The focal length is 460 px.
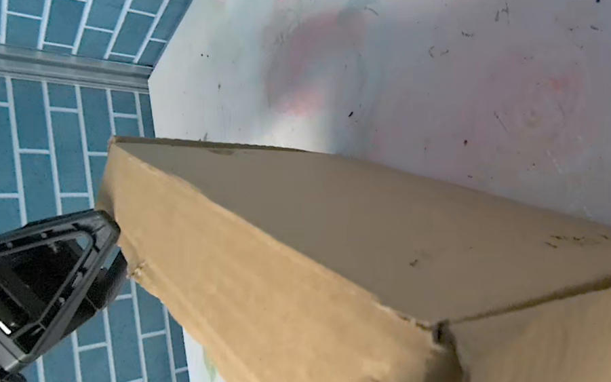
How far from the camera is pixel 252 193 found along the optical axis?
0.19m

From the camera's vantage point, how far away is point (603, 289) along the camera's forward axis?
4.26 inches

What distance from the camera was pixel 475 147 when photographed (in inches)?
10.56

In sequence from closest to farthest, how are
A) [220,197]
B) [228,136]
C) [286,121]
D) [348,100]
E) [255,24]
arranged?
[220,197], [348,100], [286,121], [255,24], [228,136]

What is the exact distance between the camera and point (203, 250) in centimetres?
18.0

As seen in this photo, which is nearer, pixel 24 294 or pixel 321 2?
pixel 24 294

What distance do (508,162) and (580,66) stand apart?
0.200ft

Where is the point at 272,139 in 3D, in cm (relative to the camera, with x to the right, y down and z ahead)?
(-2.7, -4.6, 49.4)

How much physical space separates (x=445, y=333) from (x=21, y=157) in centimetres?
85.0

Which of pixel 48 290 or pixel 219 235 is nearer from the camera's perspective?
pixel 219 235

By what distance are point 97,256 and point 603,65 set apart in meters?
0.29

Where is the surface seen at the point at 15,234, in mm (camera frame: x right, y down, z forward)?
(-149, 24, 295)

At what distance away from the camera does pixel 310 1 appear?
0.43 meters

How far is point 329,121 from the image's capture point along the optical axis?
15.98 inches

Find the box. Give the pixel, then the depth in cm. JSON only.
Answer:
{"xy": [326, 271], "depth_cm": 11.1}

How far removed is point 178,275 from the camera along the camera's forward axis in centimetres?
20.1

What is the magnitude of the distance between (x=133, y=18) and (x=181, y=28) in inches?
4.07

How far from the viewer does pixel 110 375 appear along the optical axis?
777mm
